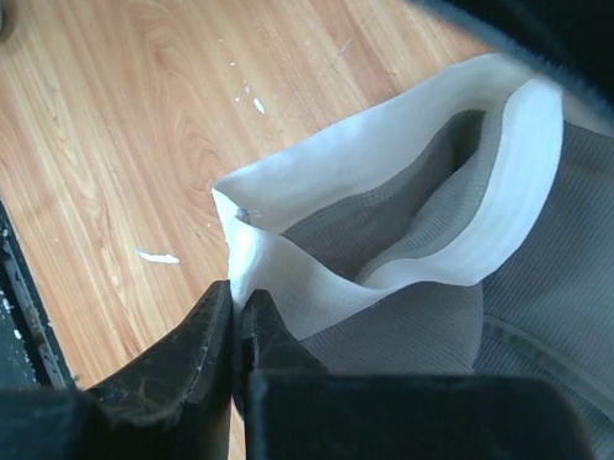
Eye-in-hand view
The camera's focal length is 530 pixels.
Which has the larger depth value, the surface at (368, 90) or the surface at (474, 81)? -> The surface at (368, 90).
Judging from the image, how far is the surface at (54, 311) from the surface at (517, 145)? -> ~0.301 meters.
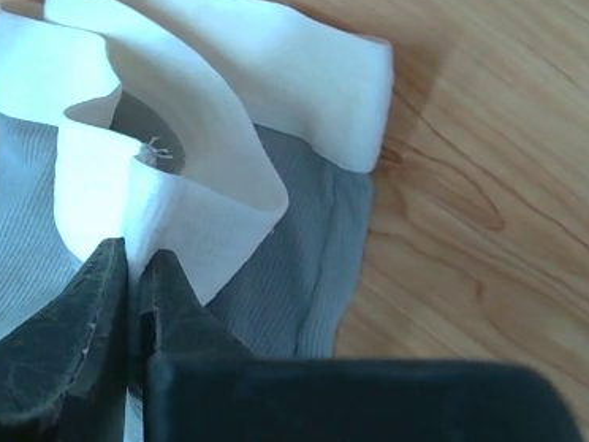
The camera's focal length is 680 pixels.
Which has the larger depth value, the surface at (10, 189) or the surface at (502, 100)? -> The surface at (10, 189).
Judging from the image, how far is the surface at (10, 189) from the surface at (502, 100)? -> ~0.155 meters.
